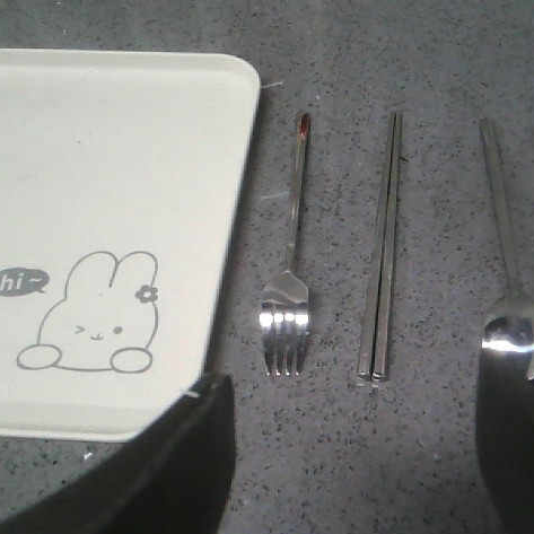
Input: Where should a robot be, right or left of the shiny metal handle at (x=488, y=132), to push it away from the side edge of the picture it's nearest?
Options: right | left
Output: right
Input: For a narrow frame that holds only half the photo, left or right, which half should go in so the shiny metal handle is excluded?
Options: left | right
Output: left
